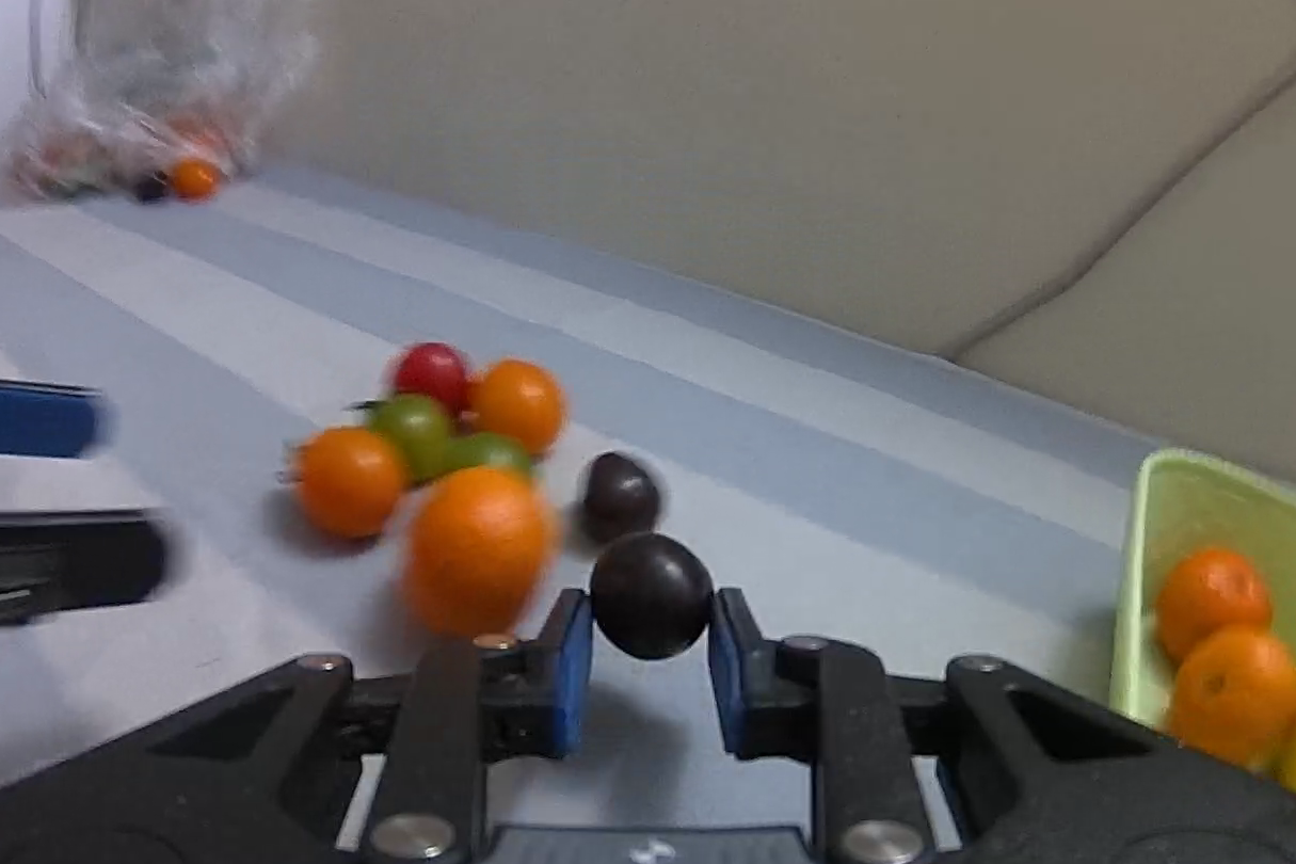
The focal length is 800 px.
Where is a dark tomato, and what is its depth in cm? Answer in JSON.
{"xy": [651, 595], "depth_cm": 13.3}
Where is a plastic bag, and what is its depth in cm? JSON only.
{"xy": [176, 57], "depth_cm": 44.3}
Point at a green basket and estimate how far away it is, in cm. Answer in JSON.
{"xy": [1200, 505], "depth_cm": 20.6}
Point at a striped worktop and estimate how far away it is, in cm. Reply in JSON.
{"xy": [773, 419], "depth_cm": 30.9}
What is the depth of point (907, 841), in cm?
5.8
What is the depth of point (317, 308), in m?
0.338
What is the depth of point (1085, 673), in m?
0.202
